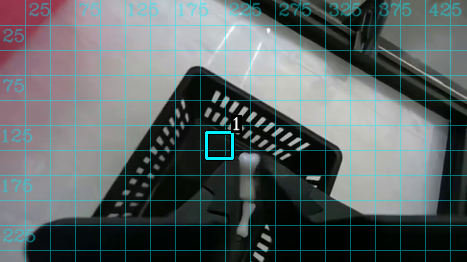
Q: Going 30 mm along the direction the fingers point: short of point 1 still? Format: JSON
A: {"result": true}
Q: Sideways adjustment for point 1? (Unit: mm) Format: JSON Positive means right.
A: {"right_mm": -21}
